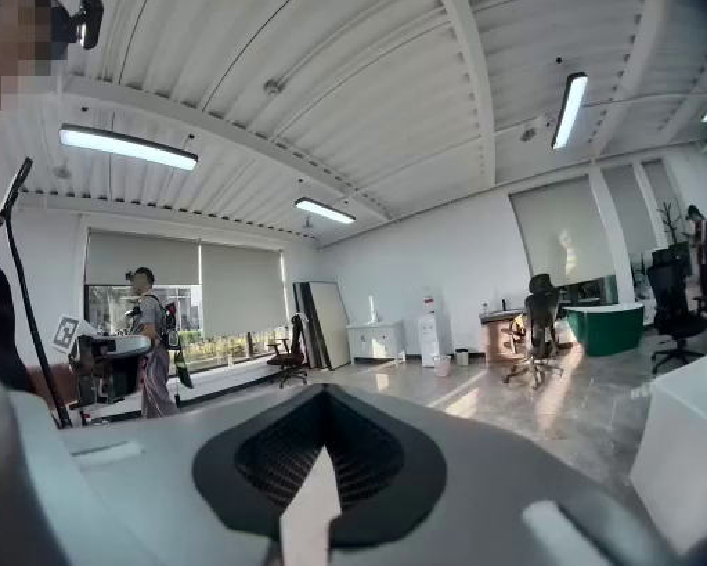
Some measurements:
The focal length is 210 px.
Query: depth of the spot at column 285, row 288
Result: 4.46m
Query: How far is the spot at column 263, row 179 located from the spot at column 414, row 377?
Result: 3.61m
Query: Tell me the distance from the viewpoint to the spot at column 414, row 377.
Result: 3.09m
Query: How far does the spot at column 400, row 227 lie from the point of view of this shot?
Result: 4.19m
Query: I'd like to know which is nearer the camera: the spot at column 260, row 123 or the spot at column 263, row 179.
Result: the spot at column 260, row 123
